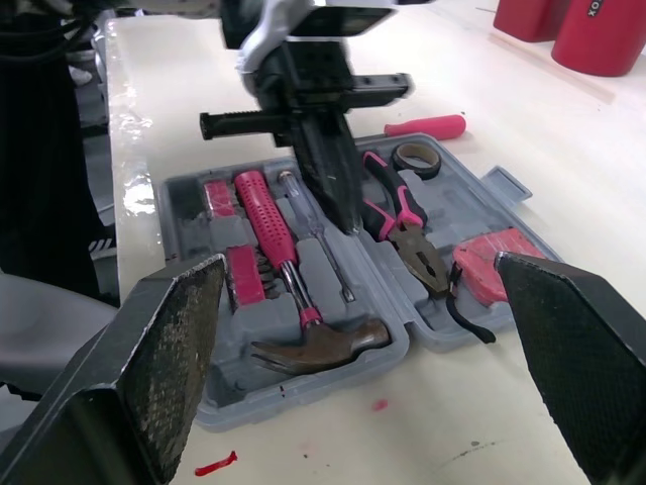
[request] camera to the point at (443, 155) distance pls
[reply] approx. 14.0 inches
[request] With the point at (239, 121) as zero, what's the depth of the point at (117, 39)?
[reply] approx. 14.2 inches
[request] Given the point at (417, 392) and the point at (494, 187), return the one closer to the camera.
[reply] the point at (417, 392)
[request] Out of the point at (395, 350) and the point at (466, 299), which is closer in?
[reply] the point at (395, 350)
[request] How far are the point at (494, 187) and the point at (395, 350) from each other?
[reply] approx. 7.1 inches
